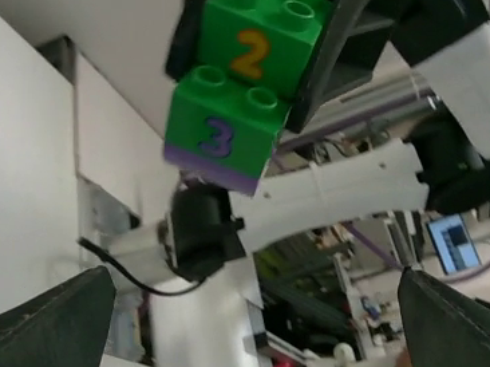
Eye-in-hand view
Forward distance along the gripper's axis, fingertips to the green brick at (264, 22)?
1: 3.5 inches 2: 2.0 inches
2
